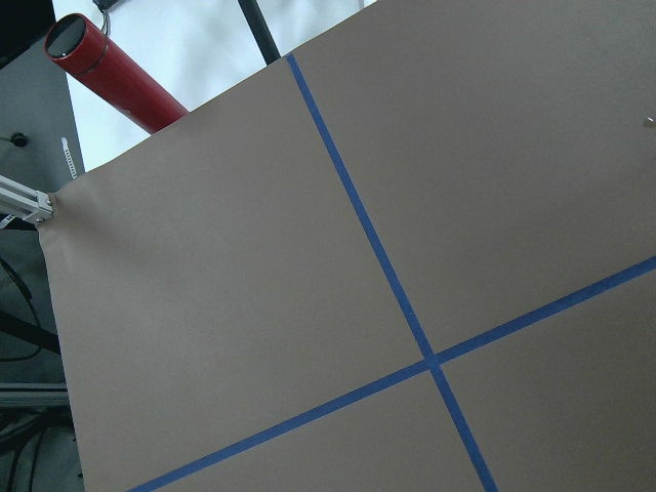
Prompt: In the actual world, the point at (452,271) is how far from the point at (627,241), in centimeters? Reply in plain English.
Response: The distance from the point at (452,271) to the point at (627,241) is 14.9 cm.

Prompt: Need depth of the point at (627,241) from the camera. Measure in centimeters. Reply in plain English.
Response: The point at (627,241) is at a depth of 41.1 cm.

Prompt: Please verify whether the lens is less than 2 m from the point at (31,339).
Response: yes

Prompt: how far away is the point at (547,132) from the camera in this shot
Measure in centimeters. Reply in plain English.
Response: From the viewpoint of this photo, the point at (547,132) is 45.8 cm away.

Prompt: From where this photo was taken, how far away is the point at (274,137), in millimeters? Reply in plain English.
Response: The z-distance from the camera to the point at (274,137) is 557 mm.

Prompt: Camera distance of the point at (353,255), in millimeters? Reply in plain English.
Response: The distance from the camera to the point at (353,255) is 488 mm.

